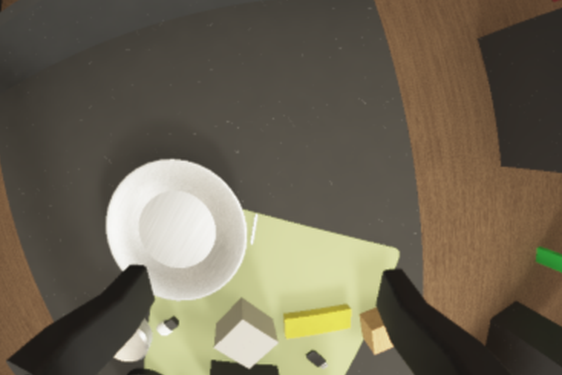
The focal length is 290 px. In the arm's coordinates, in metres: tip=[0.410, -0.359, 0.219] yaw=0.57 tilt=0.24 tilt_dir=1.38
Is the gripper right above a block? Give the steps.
Block: pixel (317, 320)
Where the gripper would land: (245, 198)
Gap right in the image ≈ 0.096 m
Gap up in the image ≈ -0.177 m
Image right, in the arm's axes = (cos(yaw), sin(yaw)) = (cos(0.57), sin(0.57)) = (0.842, 0.540)
Image up, in the arm's axes = (-sin(yaw), cos(yaw)) = (-0.540, 0.842)
Move = gap right × image right + gap up × image up = 0.096 × (0.842, 0.540) + (-0.177) × (-0.540, 0.842) = (0.176, -0.097) m
New position = tip + move = (0.410, -0.359) + (0.176, -0.097) = (0.586, -0.456) m
Length of the move = √(0.176² + (-0.097)²) = 0.201 m
Lined up (within 0.02 m)? 0.201 ≥ 0.02, so no
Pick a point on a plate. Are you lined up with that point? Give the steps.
Plate: pixel (176, 228)
Where the gripper would land: (245, 198)
Gap right in the image ≈ -0.089 m
Gap up in the image ≈ -0.037 m
Image right, in the arm's axes = (cos(yaw), sin(yaw)) = (cos(0.57), sin(0.57)) = (0.842, 0.540)
Image up, in the arm's axes = (-sin(yaw), cos(yaw)) = (-0.540, 0.842)
Move = gap right × image right + gap up × image up = -0.089 × (0.842, 0.540) + (-0.037) × (-0.540, 0.842) = (-0.055, -0.079) m
New position = tip + move = (0.410, -0.359) + (-0.055, -0.079) = (0.355, -0.438) m
Length of the move = √((-0.055)² + (-0.079)²) = 0.096 m
Lined up (within 0.02 m)? 0.096 ≥ 0.02, so no
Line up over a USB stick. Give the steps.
USB stick: pixel (316, 358)
Where the gripper would land: (245, 198)
Gap right in the image ≈ 0.102 m
Gap up in the image ≈ -0.262 m
Image right, in the arm's axes = (cos(yaw), sin(yaw)) = (cos(0.57), sin(0.57)) = (0.842, 0.540)
Image up, in the arm's axes = (-sin(yaw), cos(yaw)) = (-0.540, 0.842)
Move = gap right × image right + gap up × image up = 0.102 × (0.842, 0.540) + (-0.262) × (-0.540, 0.842) = (0.227, -0.166) m
New position = tip + move = (0.410, -0.359) + (0.227, -0.166) = (0.637, -0.525) m
Length of the move = √(0.227² + (-0.166)²) = 0.281 m
Lined up to begin with (within 0.02 m)? 0.281 ≥ 0.02, so no
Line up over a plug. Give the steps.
Plug: pixel (167, 325)
Where the gripper would land: (245, 198)
Gap right in the image ≈ -0.117 m
Gap up in the image ≈ -0.175 m
Image right, in the arm's axes = (cos(yaw), sin(yaw)) = (cos(0.57), sin(0.57)) = (0.842, 0.540)
Image up, in the arm's axes = (-sin(yaw), cos(yaw)) = (-0.540, 0.842)
Move = gap right × image right + gap up × image up = -0.117 × (0.842, 0.540) + (-0.175) × (-0.540, 0.842) = (-0.004, -0.211) m
New position = tip + move = (0.410, -0.359) + (-0.004, -0.211) = (0.406, -0.570) m
Length of the move = √((-0.004)² + (-0.211)²) = 0.211 m
Lined up to begin with (within 0.02 m)? 0.211 ≥ 0.02, so no
